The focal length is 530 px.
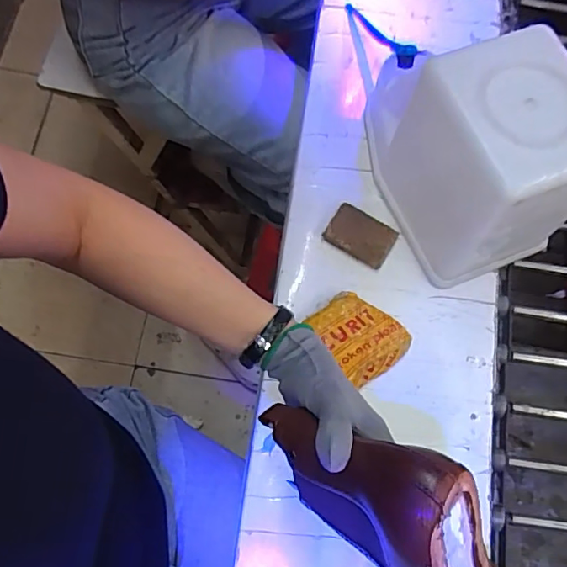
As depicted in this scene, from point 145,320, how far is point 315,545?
3.162ft

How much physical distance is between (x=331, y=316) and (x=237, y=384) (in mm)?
808

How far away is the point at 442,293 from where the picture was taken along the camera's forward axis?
560 millimetres

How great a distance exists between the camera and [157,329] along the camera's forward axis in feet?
4.356

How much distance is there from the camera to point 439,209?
532 mm

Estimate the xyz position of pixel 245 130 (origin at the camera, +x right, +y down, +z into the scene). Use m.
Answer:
(-0.052, -0.202, 0.756)

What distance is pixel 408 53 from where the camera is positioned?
0.603m

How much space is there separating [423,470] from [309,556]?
0.716ft

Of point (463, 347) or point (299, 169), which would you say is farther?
point (299, 169)

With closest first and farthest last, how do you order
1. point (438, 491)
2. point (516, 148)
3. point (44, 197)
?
point (438, 491)
point (44, 197)
point (516, 148)

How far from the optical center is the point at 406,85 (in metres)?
0.597

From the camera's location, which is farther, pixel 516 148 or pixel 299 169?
pixel 299 169

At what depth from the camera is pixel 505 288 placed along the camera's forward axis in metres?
0.605

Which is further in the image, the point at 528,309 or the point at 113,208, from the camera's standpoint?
the point at 528,309

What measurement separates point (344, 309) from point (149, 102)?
0.447 meters

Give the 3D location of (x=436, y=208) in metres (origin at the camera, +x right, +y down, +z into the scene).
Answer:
(0.150, -0.071, 0.536)

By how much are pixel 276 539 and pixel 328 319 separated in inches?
8.41

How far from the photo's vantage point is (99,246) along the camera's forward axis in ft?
1.275

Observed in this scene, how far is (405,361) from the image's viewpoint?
535mm

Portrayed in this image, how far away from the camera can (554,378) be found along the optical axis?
0.728 m

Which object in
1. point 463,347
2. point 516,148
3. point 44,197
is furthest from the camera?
point 463,347

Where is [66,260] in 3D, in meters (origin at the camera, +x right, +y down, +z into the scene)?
(-0.159, -0.015, 0.395)
